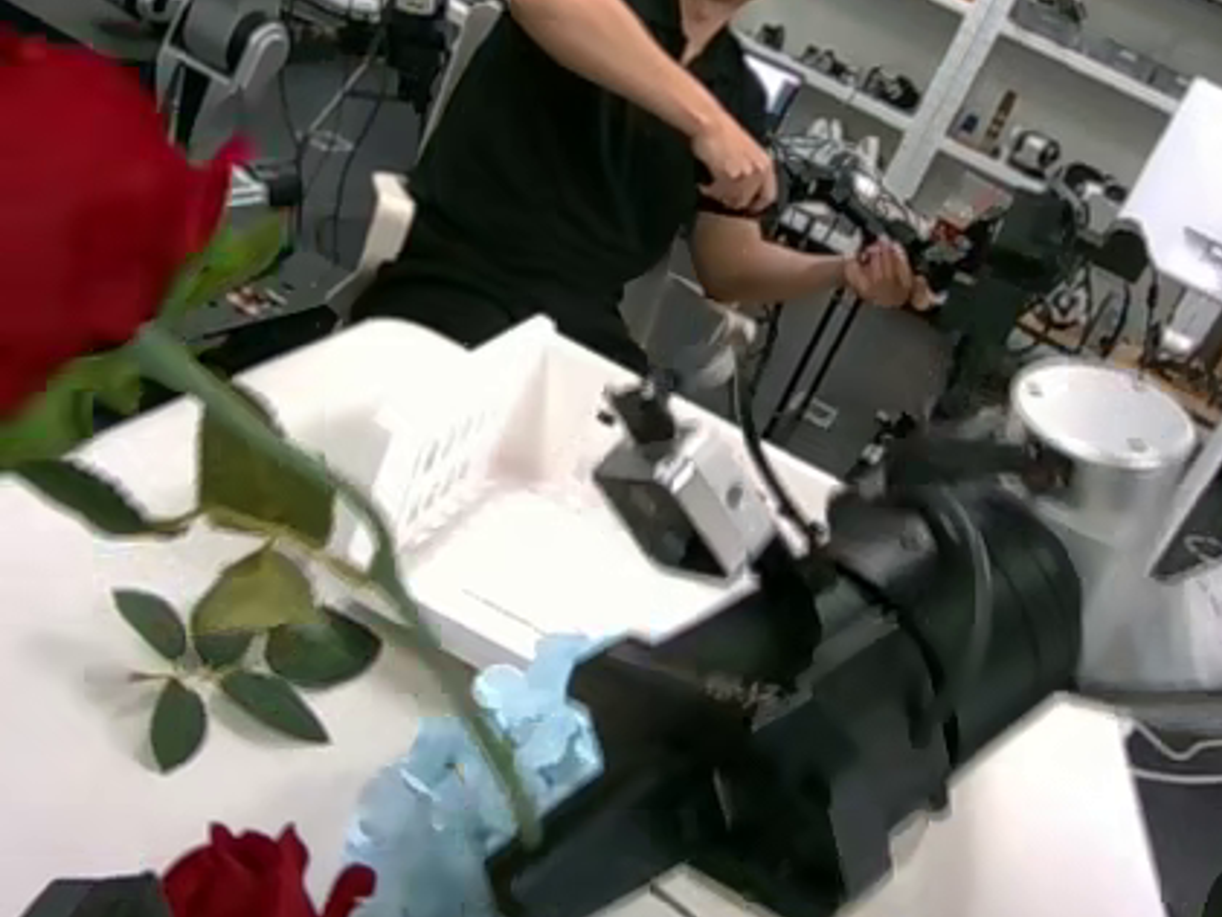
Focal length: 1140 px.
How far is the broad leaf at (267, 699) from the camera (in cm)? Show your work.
Physical size ≈ 5.8 cm
Edges: (230, 674), (327, 739)
Size in the image = √((327 − 230)² + (739 − 674)²) = 117 px
Distance from the camera = focal length × physical size ÷ size in the image = 1140 × 5.8 ÷ 117 = 56.5 cm
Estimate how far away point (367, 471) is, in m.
0.625
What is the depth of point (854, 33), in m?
5.686
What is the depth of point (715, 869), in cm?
31.9
